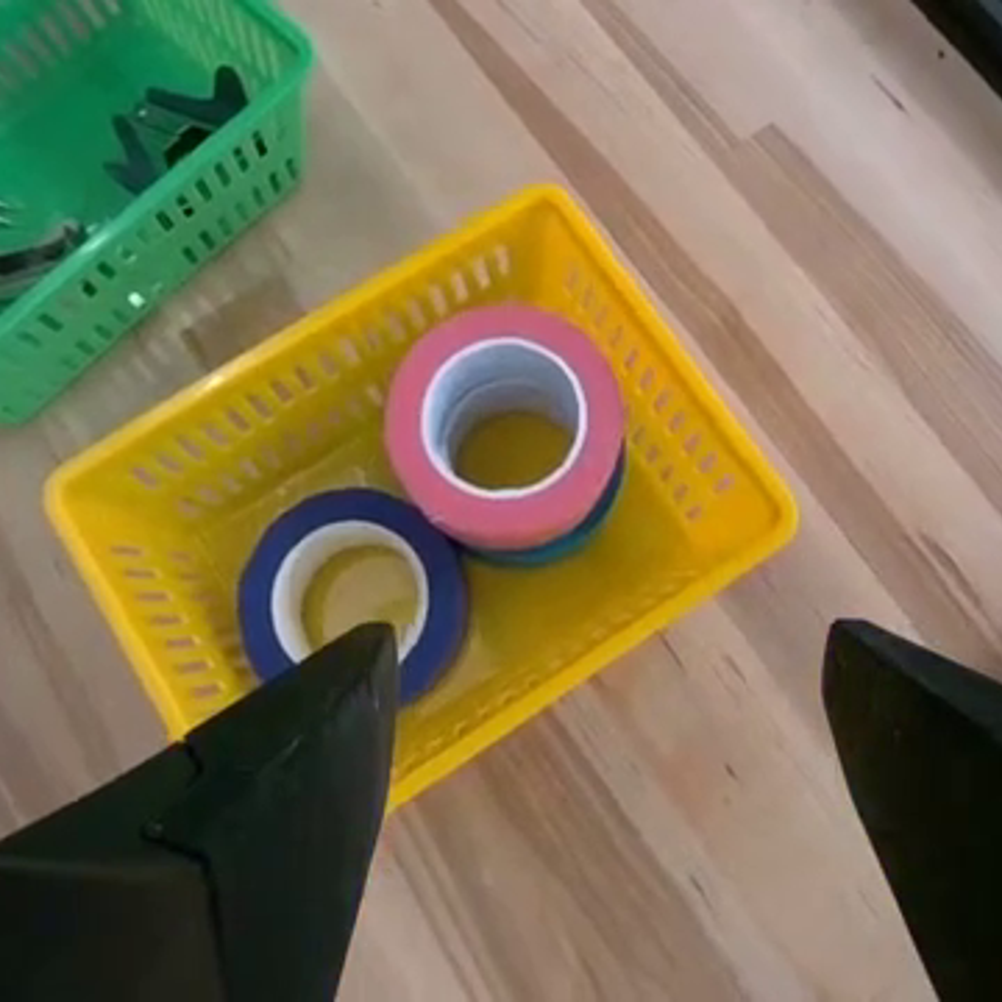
### Not the length, the width: how wide is the pink tape roll? Use inches.
2.4

### If you measured straight from the yellow bin @ (168, 496) to the pink tape roll @ (507, 360) with a ruler, what would you get? Use inches.
4.0

